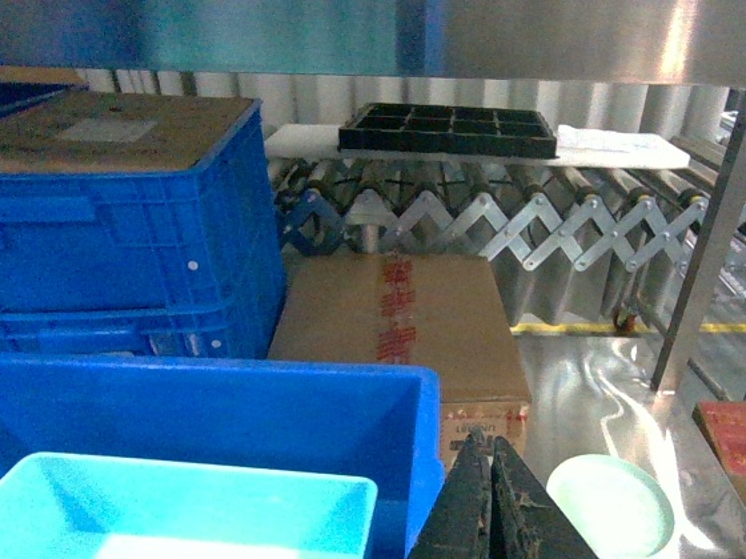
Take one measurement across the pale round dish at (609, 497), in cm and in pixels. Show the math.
Physical size ≈ 17.6 cm
Edge pixels: (578, 457), (654, 554)
Size in pixels = sqrt((654 - 578)^2 + (554 - 457)^2) = 123 px
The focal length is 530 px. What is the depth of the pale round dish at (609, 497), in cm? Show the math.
Depth = focal length * physical size / size in pixels = 530 * 17.6 / 123 = 75.8 cm
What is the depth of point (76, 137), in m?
0.66
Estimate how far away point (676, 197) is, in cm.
111.2
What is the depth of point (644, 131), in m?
1.58
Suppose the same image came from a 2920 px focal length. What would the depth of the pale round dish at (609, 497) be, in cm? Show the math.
Depth = focal length * physical size / size in pixels = 2920 * 17.6 / 123 = 417.8 cm
